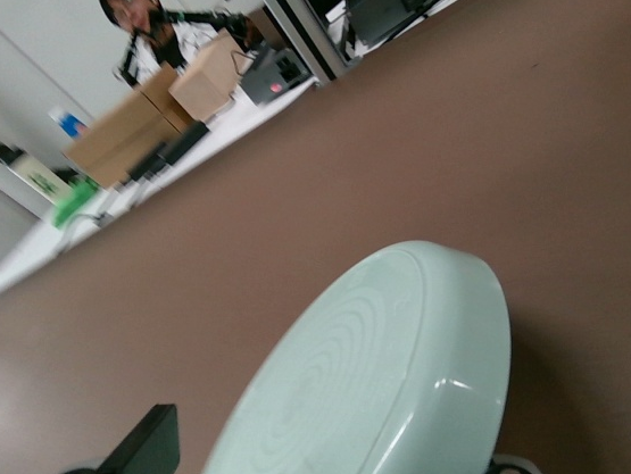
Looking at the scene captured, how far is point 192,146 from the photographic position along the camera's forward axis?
89.3 centimetres

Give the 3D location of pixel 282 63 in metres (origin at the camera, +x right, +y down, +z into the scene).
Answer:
(-0.055, -0.292, 0.747)

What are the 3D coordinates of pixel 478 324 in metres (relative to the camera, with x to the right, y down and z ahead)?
(0.047, 0.025, 0.125)

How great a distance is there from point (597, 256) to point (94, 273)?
2.186ft

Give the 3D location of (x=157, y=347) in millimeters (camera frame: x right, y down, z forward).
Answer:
(-141, 99, 397)

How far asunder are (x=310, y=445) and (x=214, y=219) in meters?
0.419

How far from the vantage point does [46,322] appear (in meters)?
0.650

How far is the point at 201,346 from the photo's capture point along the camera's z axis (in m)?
0.355

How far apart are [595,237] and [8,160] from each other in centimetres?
141.0

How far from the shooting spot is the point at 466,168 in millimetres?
309

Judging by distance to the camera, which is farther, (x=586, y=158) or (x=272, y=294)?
(x=272, y=294)

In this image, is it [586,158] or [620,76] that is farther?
[620,76]

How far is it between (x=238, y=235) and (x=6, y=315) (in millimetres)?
618

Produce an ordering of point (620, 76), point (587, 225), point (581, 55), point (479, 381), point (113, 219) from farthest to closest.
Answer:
point (113, 219), point (581, 55), point (620, 76), point (587, 225), point (479, 381)

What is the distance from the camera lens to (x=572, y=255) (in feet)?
0.692

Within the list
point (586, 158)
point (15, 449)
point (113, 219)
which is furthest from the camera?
point (113, 219)

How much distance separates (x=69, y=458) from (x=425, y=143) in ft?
1.266

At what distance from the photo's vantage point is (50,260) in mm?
920

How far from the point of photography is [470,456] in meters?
0.109

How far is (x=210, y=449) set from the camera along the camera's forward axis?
26.6 cm

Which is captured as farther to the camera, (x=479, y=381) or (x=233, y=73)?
(x=233, y=73)

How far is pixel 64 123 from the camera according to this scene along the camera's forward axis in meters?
1.181

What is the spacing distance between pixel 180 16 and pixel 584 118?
1769 millimetres
